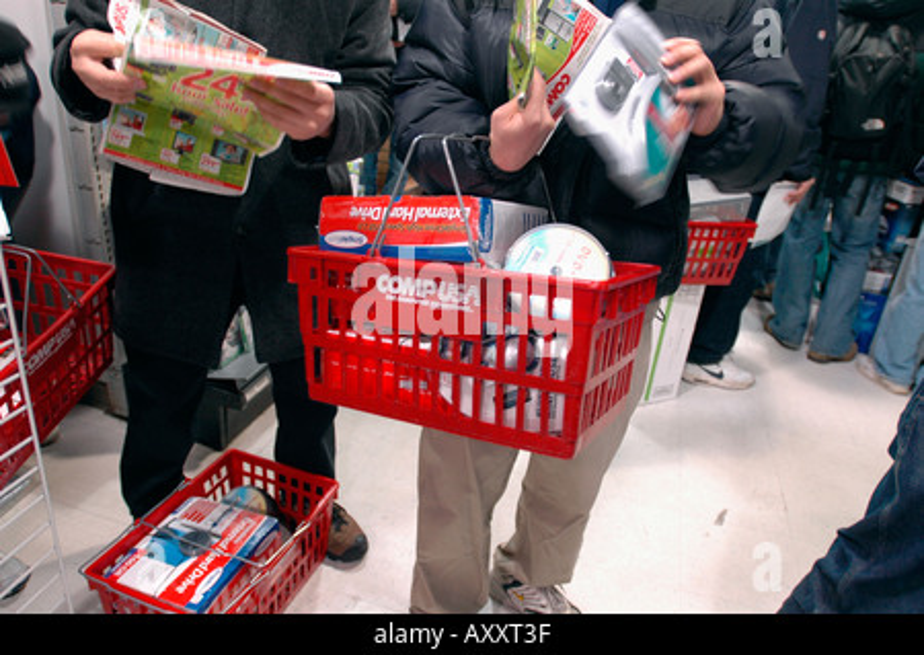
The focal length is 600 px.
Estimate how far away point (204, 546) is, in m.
1.254
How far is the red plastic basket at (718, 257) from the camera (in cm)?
191.4
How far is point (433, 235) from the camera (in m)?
0.818
